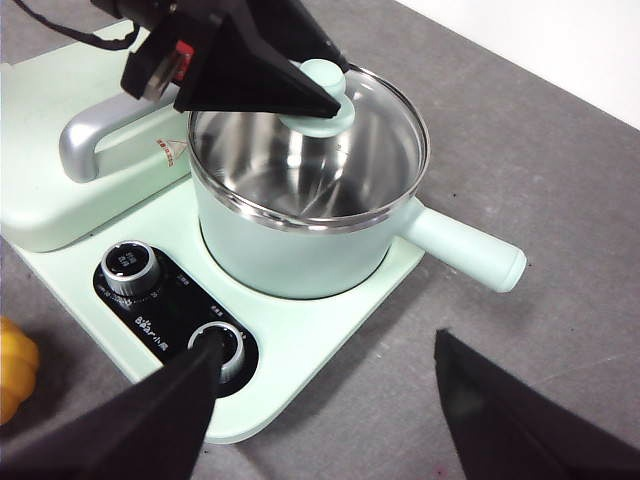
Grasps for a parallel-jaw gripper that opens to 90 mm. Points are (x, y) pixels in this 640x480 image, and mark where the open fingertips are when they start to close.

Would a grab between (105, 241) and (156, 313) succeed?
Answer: Yes

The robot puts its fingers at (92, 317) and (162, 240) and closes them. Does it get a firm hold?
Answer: No

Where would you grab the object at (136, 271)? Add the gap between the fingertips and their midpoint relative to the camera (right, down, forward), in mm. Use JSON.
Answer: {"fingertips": [[101, 241], [168, 309]], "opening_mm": 74, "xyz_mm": [-131, 24, 306]}

